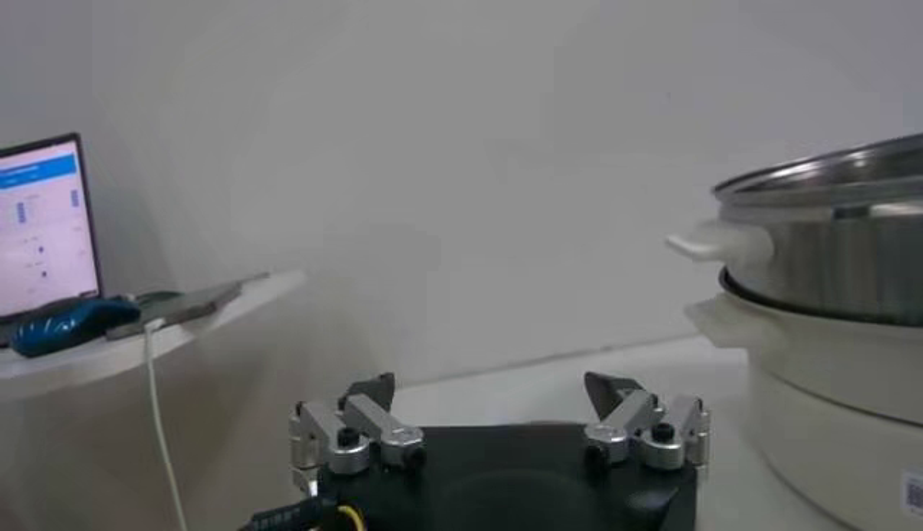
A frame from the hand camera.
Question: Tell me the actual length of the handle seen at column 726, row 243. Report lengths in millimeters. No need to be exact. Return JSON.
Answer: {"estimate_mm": 70}

